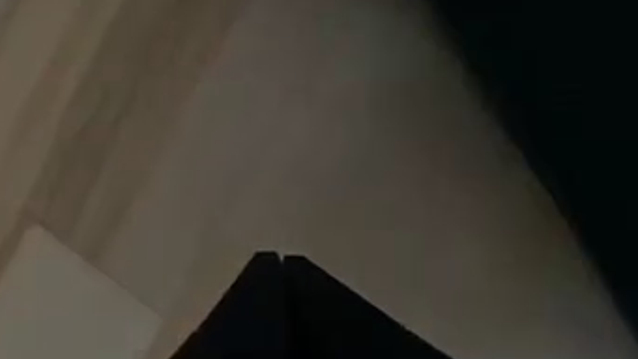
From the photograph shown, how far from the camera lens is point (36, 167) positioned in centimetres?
13.3

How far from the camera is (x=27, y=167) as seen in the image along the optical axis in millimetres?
133

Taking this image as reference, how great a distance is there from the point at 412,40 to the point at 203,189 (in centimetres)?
5.1

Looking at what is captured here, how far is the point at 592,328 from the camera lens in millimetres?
118

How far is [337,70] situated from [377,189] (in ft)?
0.081

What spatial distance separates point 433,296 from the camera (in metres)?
0.122

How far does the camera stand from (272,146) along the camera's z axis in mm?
124

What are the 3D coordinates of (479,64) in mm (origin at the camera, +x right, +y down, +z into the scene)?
(29, -21, 116)

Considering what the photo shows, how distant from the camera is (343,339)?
7.3cm

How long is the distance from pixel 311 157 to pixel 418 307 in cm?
3.6

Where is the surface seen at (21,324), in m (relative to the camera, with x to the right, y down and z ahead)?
(-0.073, 0.035, 0.138)

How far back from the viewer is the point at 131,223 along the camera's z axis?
13.1 cm

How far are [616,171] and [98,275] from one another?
0.107m

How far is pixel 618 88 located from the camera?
113 millimetres

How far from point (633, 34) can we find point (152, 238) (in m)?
0.099

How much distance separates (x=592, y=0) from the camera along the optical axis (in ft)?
0.368

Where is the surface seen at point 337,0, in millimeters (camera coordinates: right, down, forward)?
(3, -34, 119)
